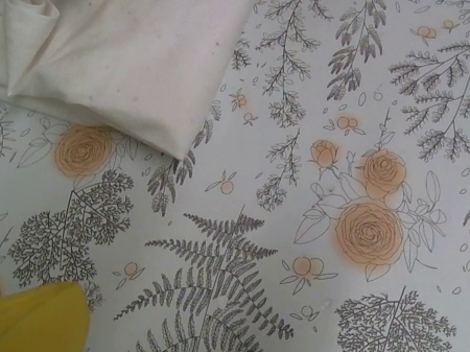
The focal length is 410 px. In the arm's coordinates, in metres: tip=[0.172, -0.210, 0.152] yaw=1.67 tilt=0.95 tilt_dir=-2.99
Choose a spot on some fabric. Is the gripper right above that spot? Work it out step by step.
Fabric: at (115, 33)
Spot straight below the gripper: (305, 337)
Gap right in the picture ≈ -0.115 m
Gap up in the picture ≈ 0.175 m
Picture right, in the arm's axes = (cos(yaw), sin(yaw)) = (cos(1.67), sin(1.67)) = (-0.099, 0.995)
Picture up, in the arm's axes = (-sin(yaw), cos(yaw)) = (-0.995, -0.099)
Move = gap right × picture right + gap up × picture up = -0.115 × (-0.099, 0.995) + 0.175 × (-0.995, -0.099) = (-0.163, -0.132) m
New position = tip + move = (0.172, -0.210) + (-0.163, -0.132) = (0.009, -0.342) m
Distance to move = √((-0.163)² + (-0.132)²) = 0.210 m
Lined up (within 0.02 m)? 0.210 ≥ 0.02, so no
